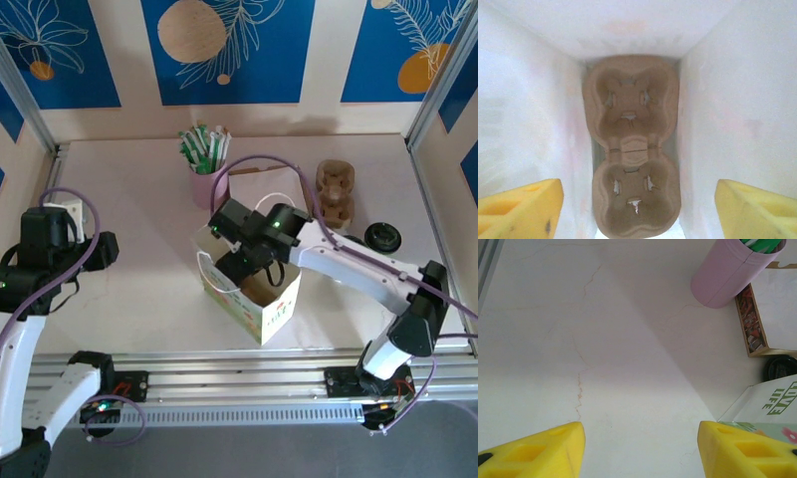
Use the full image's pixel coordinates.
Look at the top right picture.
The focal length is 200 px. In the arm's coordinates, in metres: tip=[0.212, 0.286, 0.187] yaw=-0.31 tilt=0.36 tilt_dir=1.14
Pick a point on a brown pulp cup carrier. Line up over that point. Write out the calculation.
Brown pulp cup carrier: pixel (632, 149)
Where the gripper would land: (633, 134)
Gap right in the picture ~ -0.001 m
Gap up in the picture ~ -0.017 m
Picture right, in the arm's axes = (cos(yaw), sin(yaw)) = (cos(-0.31), sin(-0.31)) = (0.952, -0.305)
Picture up, in the arm's axes = (-sin(yaw), cos(yaw)) = (0.305, 0.952)
Move = gap right * picture right + gap up * picture up = -0.001 * (0.952, -0.305) + (-0.017) * (0.305, 0.952) = (-0.006, -0.016) m
Goal = tip + move = (0.212, 0.286) + (-0.006, -0.016) = (0.206, 0.270) m
Distance to move = sqrt((-0.006)**2 + (-0.016)**2) = 0.017 m
Lined up before the move (within 0.02 m)? 0.017 < 0.02, so yes
